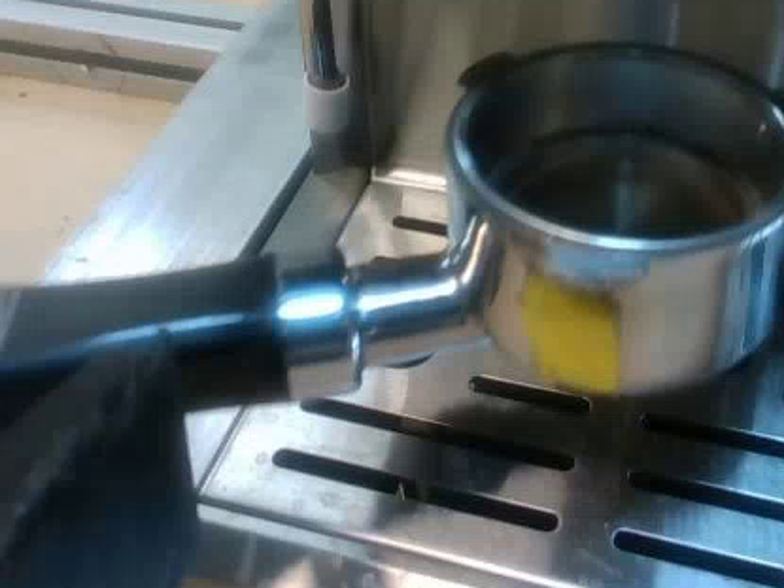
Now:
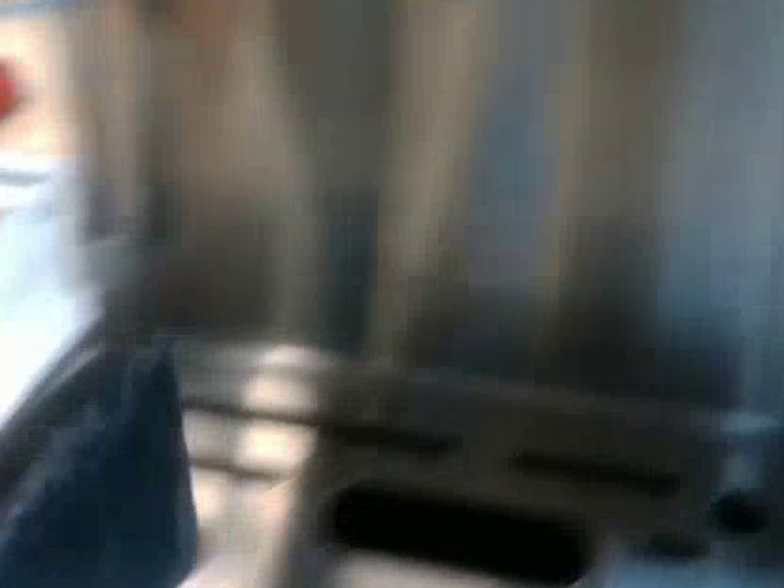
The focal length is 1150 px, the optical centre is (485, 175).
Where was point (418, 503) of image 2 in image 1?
hidden
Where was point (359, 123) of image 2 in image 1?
out of view
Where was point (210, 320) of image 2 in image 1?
[410, 154]
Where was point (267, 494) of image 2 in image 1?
hidden
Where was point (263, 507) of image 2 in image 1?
hidden
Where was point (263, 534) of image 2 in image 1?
hidden
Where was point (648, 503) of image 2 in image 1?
out of view
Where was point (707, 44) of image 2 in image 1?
out of view
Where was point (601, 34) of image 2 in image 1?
out of view
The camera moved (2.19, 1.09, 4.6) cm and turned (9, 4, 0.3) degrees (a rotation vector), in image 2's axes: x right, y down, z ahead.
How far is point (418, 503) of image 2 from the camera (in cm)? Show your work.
Same point in image 1: hidden, so can't triangulate
Depth by eye ≈ 23.9 cm
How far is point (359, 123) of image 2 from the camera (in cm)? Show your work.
Same point in image 1: out of view, so can't triangulate
Depth by eye ≈ 24.3 cm
